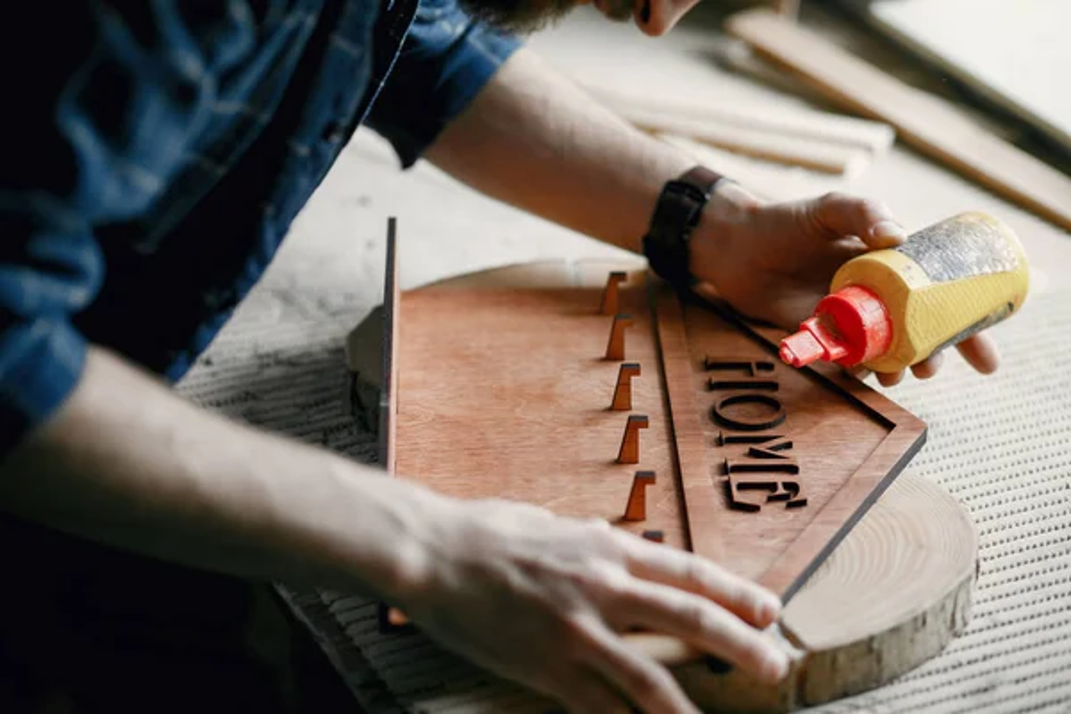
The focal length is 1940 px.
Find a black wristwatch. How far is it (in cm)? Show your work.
Position in the image: (677, 224)
Endpoints: (661, 277), (697, 166)
Apparent size = √((697 - 661)² + (277 - 166)²) = 117 px
True size ≈ 7.7 cm
Depth = focal length · true size / apparent size = 1940 · 7.7 / 117 = 127.7 cm
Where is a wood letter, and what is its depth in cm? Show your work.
Position in the image: (752, 420)
Endpoints: (714, 413), (784, 413)
Apparent size = 784 - 714 = 70 px
True size ≈ 4.2 cm
Depth = focal length · true size / apparent size = 1940 · 4.2 / 70 = 116.4 cm
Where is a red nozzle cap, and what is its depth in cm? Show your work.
Position in the image: (841, 331)
Endpoints: (780, 356), (888, 313)
Apparent size = √((888 - 780)² + (356 - 313)²) = 116 px
True size ≈ 6.9 cm
Depth = focal length · true size / apparent size = 1940 · 6.9 / 116 = 115.4 cm
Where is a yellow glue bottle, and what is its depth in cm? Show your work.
Position in the image: (916, 297)
Endpoints: (782, 357), (1021, 249)
Apparent size = √((1021 - 782)² + (357 - 249)²) = 262 px
True size ≈ 15.8 cm
Depth = focal length · true size / apparent size = 1940 · 15.8 / 262 = 117.0 cm
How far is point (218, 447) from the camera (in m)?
0.956
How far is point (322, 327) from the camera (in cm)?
141.9
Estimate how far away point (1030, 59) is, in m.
1.865
